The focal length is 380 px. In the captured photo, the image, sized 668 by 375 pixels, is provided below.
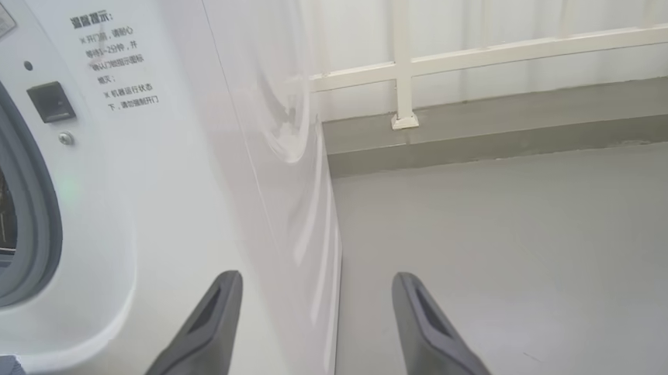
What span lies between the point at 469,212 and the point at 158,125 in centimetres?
73.5

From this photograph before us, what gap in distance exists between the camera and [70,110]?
0.217 meters

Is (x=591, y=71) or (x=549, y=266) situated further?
(x=591, y=71)

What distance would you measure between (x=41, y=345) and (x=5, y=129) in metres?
0.245

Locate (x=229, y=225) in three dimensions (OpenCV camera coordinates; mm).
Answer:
(-66, 25, 235)

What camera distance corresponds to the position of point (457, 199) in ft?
2.867

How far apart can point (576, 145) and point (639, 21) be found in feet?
1.087

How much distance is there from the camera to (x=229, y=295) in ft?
0.290

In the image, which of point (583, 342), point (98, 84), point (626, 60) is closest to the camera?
point (98, 84)

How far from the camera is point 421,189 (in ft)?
3.057

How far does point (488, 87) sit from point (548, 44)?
0.207 metres

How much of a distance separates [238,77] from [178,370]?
8.70 inches

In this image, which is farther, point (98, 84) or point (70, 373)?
point (70, 373)

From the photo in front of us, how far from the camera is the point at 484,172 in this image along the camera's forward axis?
0.955m

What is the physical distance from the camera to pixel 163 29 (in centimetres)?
18.0

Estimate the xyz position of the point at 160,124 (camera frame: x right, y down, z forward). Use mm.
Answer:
(-93, -34, 201)

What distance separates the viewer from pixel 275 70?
0.357 meters

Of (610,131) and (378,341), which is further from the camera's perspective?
(610,131)

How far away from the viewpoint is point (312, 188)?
19.31 inches

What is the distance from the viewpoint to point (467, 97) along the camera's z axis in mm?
1165

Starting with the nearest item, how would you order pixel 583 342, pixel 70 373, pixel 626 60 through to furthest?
pixel 70 373 < pixel 583 342 < pixel 626 60

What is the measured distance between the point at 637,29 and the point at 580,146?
29.2cm

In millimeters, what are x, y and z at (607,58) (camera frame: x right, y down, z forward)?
(731, -345, 1092)
